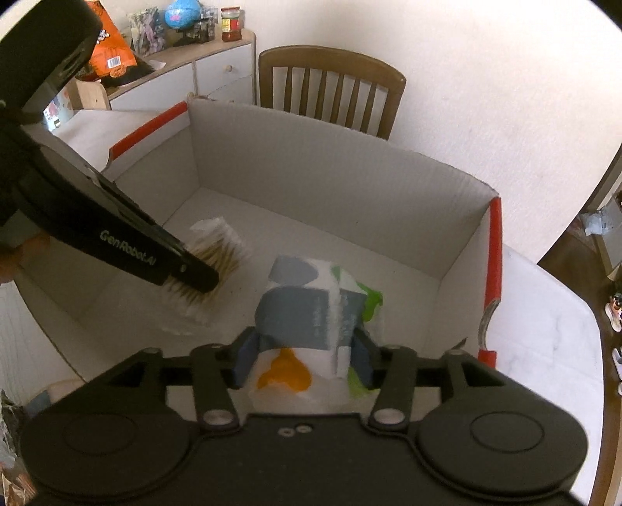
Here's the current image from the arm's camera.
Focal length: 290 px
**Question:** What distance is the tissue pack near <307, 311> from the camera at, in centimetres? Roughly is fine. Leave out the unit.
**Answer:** 14

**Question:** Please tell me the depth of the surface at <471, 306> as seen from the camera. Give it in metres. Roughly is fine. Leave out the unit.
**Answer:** 0.15

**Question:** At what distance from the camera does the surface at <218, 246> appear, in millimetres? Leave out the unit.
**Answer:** 199

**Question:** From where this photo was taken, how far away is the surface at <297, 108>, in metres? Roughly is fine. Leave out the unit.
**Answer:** 0.89

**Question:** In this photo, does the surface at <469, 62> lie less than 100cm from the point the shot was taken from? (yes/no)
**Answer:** Yes.

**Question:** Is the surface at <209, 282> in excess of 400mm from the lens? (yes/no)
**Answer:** No.

